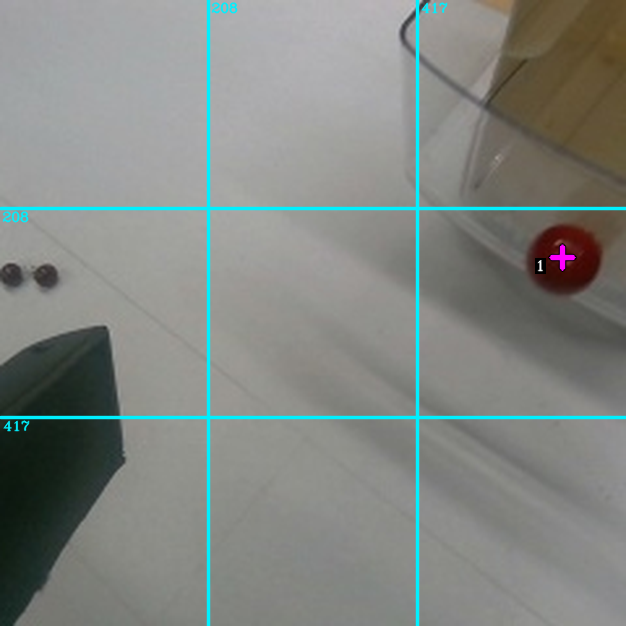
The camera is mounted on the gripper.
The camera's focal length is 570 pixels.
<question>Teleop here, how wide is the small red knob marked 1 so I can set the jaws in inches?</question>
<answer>0.7 inches</answer>
